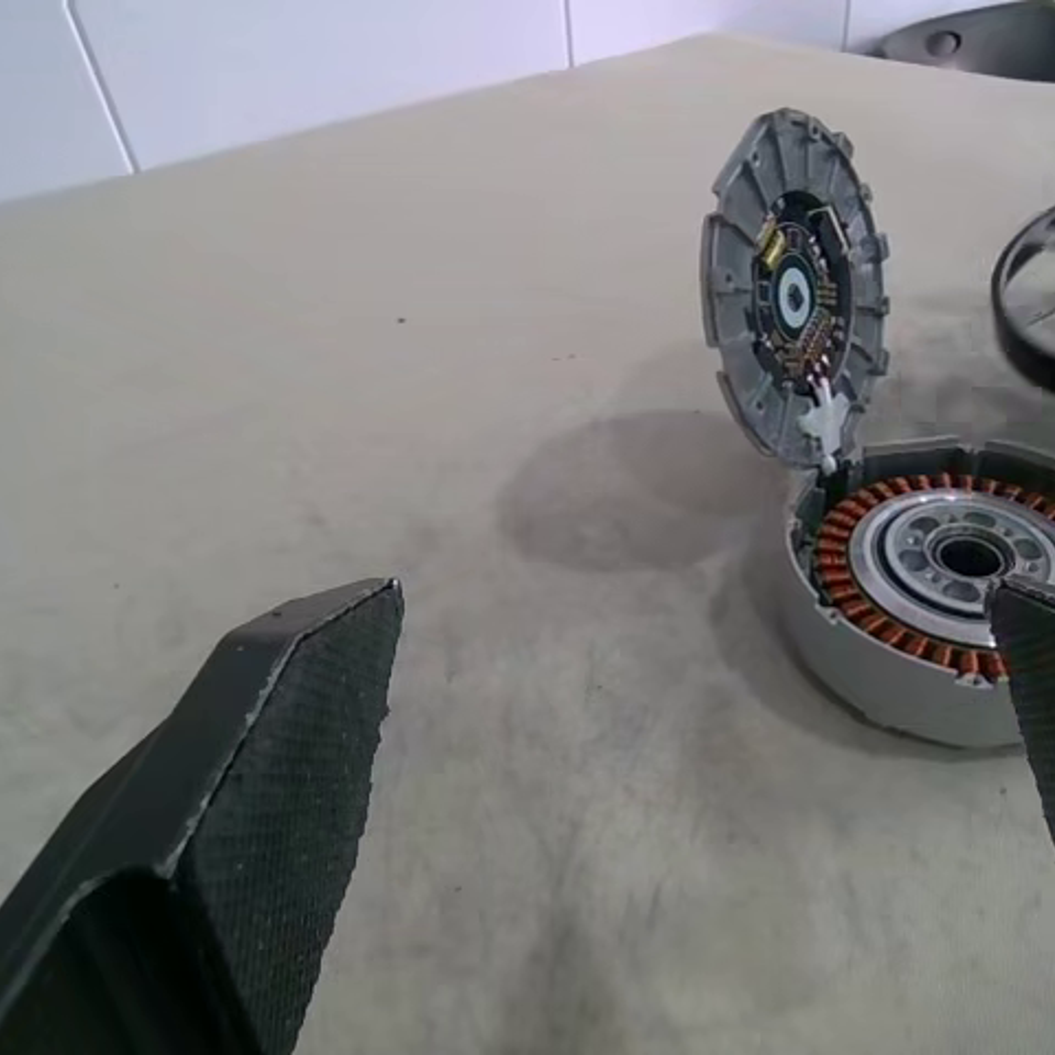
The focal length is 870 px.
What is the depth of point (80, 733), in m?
0.21
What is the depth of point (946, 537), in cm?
21.5
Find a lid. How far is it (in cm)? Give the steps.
Position in the image: (792, 247)
Edges: (794, 110), (794, 464)
Apparent size = 464 - 110 = 354 px
Real size ~ 8.6 cm
Depth = focal length * real size / apparent size = 870 * 8.6 / 354 = 21.1 cm
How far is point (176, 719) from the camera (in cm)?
6.8
